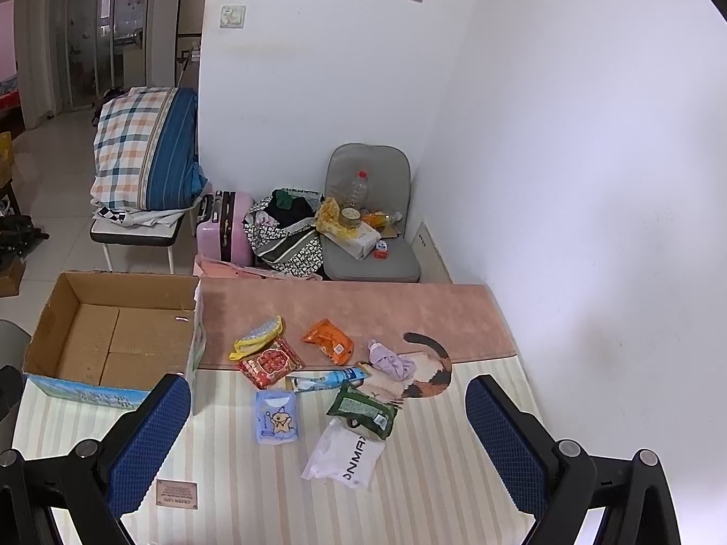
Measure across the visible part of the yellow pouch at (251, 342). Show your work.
Physical size ≈ 13.0 cm
Edges: (228, 356), (283, 324)
Apparent size = √((283 − 228)² + (356 − 324)²) = 64 px
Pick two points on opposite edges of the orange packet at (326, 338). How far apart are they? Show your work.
Physical size ≈ 10.5 cm
Edges: (311, 327), (351, 356)
Apparent size = √((351 − 311)² + (356 − 327)²) = 49 px
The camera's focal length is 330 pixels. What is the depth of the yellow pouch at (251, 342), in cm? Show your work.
Distance = focal length × physical size / apparent size = 330 × 13.0 / 64 = 67.0 cm
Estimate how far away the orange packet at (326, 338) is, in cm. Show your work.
Distance = focal length × physical size / apparent size = 330 × 10.5 / 49 = 70.7 cm
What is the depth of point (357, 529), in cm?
44.2
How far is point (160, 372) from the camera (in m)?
0.564
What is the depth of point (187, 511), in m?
0.408
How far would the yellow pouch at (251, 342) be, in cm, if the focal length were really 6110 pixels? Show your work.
Distance = focal length × physical size / apparent size = 6110 × 13.0 / 64 = 1241.1 cm
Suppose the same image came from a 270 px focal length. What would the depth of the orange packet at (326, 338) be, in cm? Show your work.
Distance = focal length × physical size / apparent size = 270 × 10.5 / 49 = 57.9 cm
